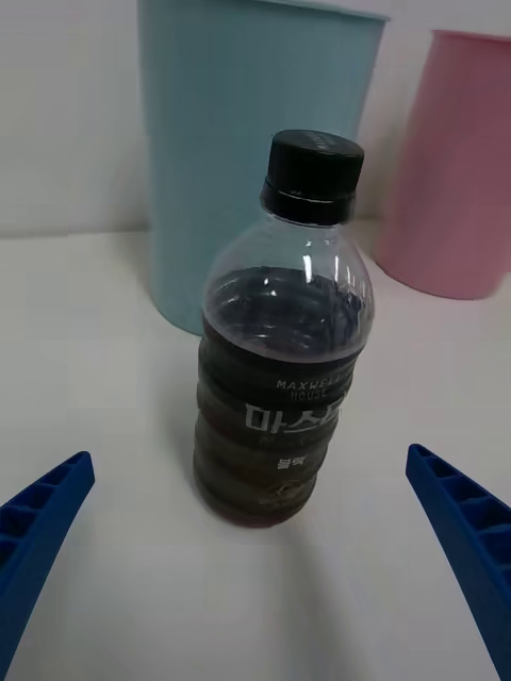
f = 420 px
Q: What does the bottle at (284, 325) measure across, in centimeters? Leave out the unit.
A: 6.2
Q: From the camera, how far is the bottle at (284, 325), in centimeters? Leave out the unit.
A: 14.2
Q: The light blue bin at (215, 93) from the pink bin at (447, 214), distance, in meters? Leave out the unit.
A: 0.265
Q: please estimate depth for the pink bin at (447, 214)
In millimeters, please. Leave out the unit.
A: 397
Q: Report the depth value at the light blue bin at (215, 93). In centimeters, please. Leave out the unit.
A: 23.2
